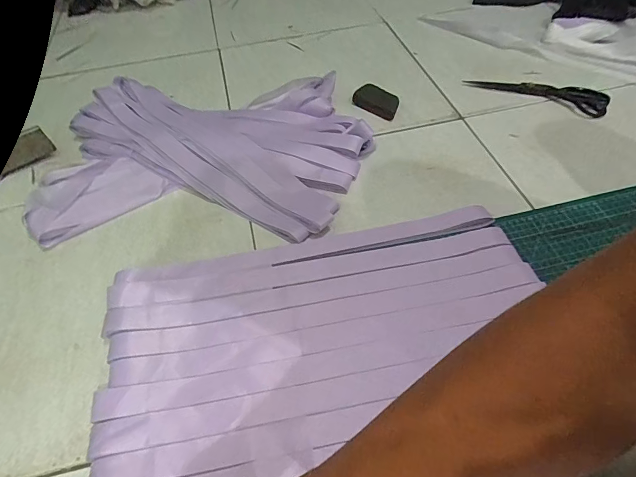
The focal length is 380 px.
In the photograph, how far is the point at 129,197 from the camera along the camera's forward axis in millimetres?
577

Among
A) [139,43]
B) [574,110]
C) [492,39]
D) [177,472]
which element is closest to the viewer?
[177,472]

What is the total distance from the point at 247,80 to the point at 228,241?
1.391 ft

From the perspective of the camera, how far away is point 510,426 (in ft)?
0.613

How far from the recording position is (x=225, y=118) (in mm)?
653

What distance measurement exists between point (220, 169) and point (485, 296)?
40.1cm

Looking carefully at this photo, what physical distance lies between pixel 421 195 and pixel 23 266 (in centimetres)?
56.3

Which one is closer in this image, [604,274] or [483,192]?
[604,274]

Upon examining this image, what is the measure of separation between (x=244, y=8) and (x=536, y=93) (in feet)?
2.449

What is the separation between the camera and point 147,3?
93.9 cm

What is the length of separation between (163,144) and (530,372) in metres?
0.586

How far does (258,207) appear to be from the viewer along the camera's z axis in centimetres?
55.0

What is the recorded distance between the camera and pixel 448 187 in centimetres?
57.9

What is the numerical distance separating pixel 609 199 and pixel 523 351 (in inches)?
18.77

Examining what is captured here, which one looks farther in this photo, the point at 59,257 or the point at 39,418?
the point at 59,257

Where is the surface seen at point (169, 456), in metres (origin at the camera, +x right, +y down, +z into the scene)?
(-0.141, 0.206, 0.360)

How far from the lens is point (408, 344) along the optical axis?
42.0cm

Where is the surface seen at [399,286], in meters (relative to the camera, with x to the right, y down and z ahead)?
(0.099, 0.058, 0.463)

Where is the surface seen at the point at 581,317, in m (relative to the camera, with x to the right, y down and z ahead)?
(0.131, 0.040, 0.189)

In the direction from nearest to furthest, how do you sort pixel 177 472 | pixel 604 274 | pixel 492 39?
pixel 604 274
pixel 177 472
pixel 492 39

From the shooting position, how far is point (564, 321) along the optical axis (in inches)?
7.58

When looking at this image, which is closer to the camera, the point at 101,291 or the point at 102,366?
the point at 102,366

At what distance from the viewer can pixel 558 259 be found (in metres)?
0.490
